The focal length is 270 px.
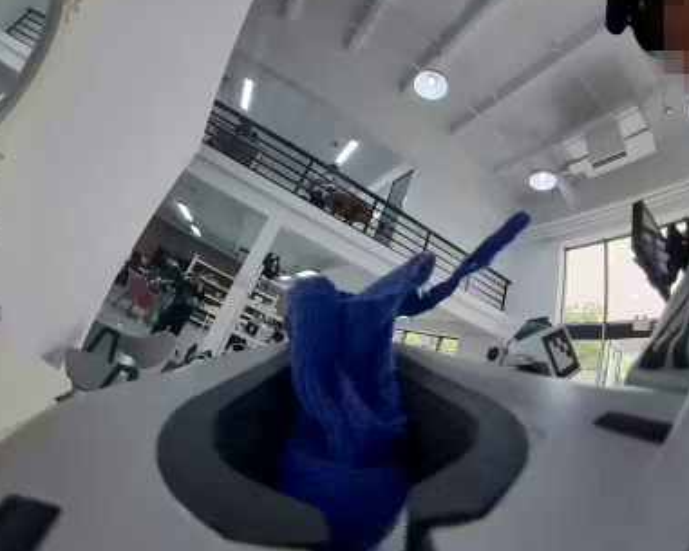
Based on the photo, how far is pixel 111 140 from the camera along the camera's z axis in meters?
0.744

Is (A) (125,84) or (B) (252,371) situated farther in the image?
(A) (125,84)

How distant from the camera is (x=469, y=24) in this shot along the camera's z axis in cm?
273.5

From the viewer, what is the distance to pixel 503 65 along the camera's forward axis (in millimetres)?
3167

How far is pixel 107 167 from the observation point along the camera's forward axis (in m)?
0.827

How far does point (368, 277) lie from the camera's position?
4431 millimetres

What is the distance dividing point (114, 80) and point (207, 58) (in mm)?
675

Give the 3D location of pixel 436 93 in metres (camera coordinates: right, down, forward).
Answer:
(1.303, -2.417, 3.080)

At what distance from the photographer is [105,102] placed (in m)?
0.581

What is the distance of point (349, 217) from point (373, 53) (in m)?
3.080

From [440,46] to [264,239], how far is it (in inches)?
162.87

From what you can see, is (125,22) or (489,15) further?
(489,15)

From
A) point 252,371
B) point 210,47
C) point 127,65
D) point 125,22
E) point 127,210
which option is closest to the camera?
point 252,371

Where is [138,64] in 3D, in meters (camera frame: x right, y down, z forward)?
(-0.705, -0.670, 0.599)

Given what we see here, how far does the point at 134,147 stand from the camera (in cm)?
94.3

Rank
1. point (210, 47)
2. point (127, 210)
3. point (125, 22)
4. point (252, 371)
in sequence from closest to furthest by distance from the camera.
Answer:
point (252, 371) < point (125, 22) < point (210, 47) < point (127, 210)

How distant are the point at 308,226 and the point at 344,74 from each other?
2981 millimetres

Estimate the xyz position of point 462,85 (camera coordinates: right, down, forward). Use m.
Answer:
(2.104, -3.165, 3.783)

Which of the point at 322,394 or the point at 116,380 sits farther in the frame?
the point at 116,380

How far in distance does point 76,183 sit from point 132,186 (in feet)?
1.665

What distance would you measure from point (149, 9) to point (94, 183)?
2.259 feet

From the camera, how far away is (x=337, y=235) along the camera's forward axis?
3.808m

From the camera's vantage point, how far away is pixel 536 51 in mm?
2742
